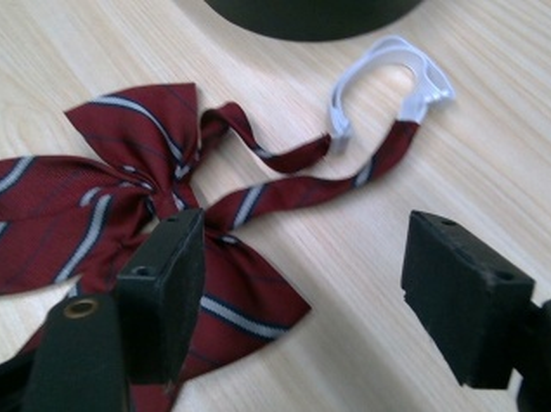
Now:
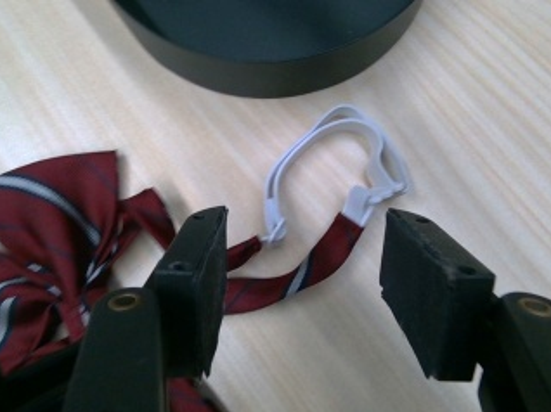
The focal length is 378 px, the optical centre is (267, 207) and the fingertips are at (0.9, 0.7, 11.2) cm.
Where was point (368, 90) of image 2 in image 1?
[407, 33]
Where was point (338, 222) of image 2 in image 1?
[395, 129]
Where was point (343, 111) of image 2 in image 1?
[391, 42]
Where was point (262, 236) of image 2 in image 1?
[332, 134]
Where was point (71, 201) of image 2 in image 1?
[159, 120]
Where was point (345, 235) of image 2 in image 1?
[403, 133]
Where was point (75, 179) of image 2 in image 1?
[161, 103]
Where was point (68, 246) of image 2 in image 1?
[159, 149]
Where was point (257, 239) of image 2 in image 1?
[329, 136]
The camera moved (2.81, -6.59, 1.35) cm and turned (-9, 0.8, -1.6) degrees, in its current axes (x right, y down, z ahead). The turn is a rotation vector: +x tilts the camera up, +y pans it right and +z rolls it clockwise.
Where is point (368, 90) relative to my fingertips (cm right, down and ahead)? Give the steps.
In image 1: (407, 33)
Lens distortion: small
Corrected for the turn = (407, 33) rotated by (9, -0.8, 1.6) degrees = (419, -40)
Disparity in y = -40 - 90 = -130 px
Pixels from centre = -40 - 207 = -247 px
Depth = (focal length * move down - pixels from centre * move ahead) / disparity = (378 * (-6.59) - (-247) * 1.35) / (-130) = (-2491.02 - (-333.45)) / (-130) = -2157.57 / (-130) = 16.6 cm
Right of the camera = (x - centre x) * depth / focal length = (368 - 267) * 16.6 / 378 = 4.4 cm
Down from the camera = (y - centre y) * depth / focal length = (90 - 207) * 16.6 / 378 = -5.1 cm
From the fingertips = (right, down, depth) - fingertips = (4.4, -5.1, 16.6) - (0.9, 0.7, 11.2) = (3.5, -5.8, 5.4) cm
Between the fingers? no
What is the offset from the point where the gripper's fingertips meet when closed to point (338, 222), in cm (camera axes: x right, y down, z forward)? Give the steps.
In image 1: (395, 129)
Lens distortion: small
Corrected for the turn = (395, 129) rotated by (9, -0.8, 1.6) degrees = (398, 69)
Disparity in y = 69 - 222 = -153 px
Pixels from centre = 69 - 207 = -138 px
Depth = (focal length * move down - pixels from centre * move ahead) / disparity = (378 * (-6.59) - (-138) * 1.35) / (-153) = (-2491.02 - (-186.3)) / (-153) = -2304.72 / (-153) = 15.1 cm
Right of the camera = (x - centre x) * depth / focal length = (338 - 267) * 15.1 / 378 = 2.8 cm
Down from the camera = (y - centre y) * depth / focal length = (222 - 207) * 15.1 / 378 = 0.6 cm
From the fingertips = (right, down, depth) - fingertips = (2.8, 0.6, 15.1) - (0.9, 0.7, 11.2) = (1.9, -0.1, 3.9) cm
Between the fingers? no
